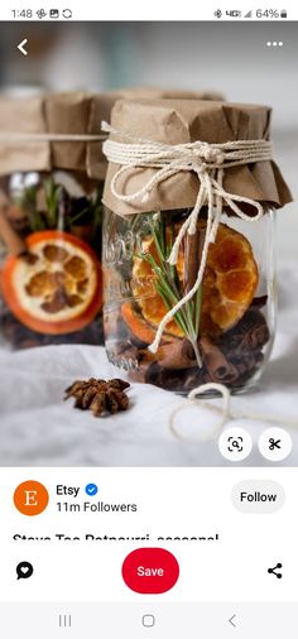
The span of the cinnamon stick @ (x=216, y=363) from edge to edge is 0.4in.
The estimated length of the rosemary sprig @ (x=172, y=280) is 2.8in.
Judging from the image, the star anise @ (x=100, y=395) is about 1.1in long.
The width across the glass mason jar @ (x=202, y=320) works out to 3.7in.
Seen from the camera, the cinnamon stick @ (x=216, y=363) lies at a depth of 26.9in.
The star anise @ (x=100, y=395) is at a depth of 26.8in.
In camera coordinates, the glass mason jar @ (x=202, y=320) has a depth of 26.7in.
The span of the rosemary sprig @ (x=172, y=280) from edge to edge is 0.8in.
